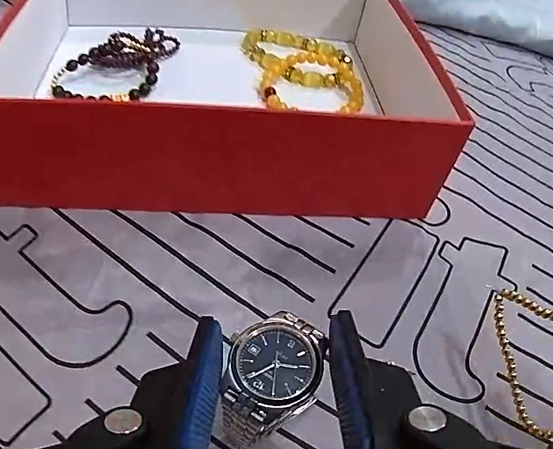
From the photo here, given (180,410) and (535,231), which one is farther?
(535,231)

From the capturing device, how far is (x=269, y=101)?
28.7cm

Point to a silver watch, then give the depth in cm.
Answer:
[269, 370], 12.1 cm

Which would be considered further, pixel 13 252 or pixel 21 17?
pixel 21 17

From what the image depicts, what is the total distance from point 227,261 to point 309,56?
0.533ft

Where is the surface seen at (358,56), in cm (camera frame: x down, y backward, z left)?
(-12.5, -34.8, -6.2)

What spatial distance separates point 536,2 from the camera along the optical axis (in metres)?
0.446

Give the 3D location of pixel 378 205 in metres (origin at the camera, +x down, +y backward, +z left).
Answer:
(-0.009, -0.238, -0.050)

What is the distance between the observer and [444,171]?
8.84 inches

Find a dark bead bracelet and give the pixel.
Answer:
[114,71]

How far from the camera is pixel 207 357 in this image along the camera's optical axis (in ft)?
0.346

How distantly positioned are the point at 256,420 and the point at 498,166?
243 millimetres

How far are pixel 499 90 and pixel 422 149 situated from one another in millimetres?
199

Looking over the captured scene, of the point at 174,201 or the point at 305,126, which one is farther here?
the point at 174,201

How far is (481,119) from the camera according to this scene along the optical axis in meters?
0.322

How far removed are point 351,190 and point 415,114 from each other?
70 millimetres

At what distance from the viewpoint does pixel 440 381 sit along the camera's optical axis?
19.7 cm

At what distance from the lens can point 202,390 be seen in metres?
0.095

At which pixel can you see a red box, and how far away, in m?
[209,155], 0.200 m

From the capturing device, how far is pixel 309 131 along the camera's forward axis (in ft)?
0.636
